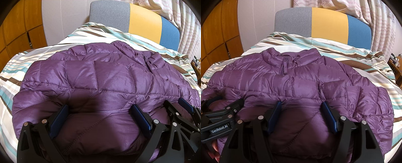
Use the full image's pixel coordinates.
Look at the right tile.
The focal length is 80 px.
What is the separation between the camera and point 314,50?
0.717 feet

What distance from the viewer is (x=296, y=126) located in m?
0.079

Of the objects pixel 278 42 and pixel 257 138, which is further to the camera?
pixel 278 42

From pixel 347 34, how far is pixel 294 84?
32.24 inches

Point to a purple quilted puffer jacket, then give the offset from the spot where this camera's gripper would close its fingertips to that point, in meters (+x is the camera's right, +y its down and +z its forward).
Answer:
(301, 85), offset (-0.001, -0.034, -0.007)

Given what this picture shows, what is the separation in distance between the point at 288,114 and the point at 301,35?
685 mm

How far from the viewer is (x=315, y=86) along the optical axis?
126 mm

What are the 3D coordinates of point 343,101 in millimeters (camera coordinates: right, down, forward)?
(66, 27, 106)

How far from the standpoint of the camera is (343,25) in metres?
0.519

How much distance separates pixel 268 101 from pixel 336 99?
0.105 metres

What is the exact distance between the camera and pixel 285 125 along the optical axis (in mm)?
80

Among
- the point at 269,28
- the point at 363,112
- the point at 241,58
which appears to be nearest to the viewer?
the point at 363,112

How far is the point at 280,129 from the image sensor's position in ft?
0.239

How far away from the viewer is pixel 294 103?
111mm

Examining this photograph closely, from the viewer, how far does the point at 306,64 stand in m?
0.184

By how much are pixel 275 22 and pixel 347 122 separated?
903mm

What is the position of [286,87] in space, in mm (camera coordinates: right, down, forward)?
(-23, 6, 119)

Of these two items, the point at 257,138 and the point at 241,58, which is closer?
the point at 257,138
